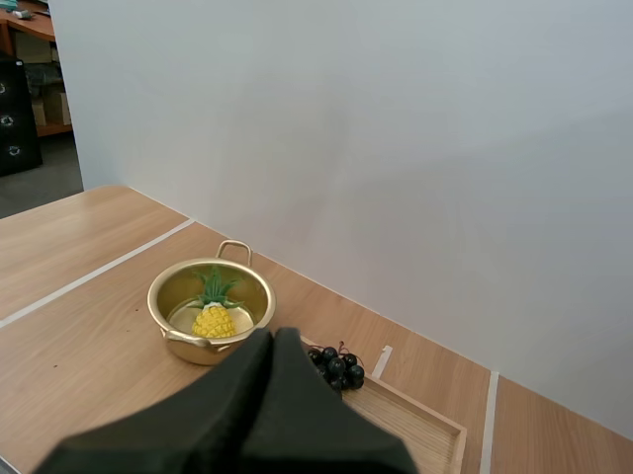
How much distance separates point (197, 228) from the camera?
75.7 cm

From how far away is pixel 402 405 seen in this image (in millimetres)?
505

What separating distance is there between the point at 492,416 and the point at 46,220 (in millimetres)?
797

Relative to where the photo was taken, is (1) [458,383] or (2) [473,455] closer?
(2) [473,455]

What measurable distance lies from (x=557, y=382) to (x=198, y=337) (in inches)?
20.53

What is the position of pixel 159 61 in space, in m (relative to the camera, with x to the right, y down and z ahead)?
(-0.268, -0.303, 0.641)

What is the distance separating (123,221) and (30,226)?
0.477ft

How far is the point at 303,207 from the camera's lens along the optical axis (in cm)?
64.2

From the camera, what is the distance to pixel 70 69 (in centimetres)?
74.7

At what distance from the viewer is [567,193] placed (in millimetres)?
456

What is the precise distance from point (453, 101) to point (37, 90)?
2.562m

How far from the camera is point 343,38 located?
1.616ft

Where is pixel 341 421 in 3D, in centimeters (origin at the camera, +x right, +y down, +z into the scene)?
(0.4, 2.9, 6.2)

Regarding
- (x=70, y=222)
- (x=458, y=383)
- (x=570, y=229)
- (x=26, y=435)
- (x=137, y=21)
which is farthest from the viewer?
(x=70, y=222)

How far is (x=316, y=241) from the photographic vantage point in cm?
66.0

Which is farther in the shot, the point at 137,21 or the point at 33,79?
the point at 33,79

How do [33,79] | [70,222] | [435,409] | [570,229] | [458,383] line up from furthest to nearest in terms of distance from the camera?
1. [33,79]
2. [70,222]
3. [458,383]
4. [435,409]
5. [570,229]

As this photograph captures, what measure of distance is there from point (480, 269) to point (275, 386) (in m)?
0.526

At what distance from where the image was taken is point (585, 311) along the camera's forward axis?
1.659ft

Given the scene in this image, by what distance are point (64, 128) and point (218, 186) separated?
7.346 ft

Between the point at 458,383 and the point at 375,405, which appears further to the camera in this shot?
the point at 458,383

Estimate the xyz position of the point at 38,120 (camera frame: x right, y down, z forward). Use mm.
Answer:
(-1642, -703, 2217)

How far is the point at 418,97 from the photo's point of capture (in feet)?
1.590
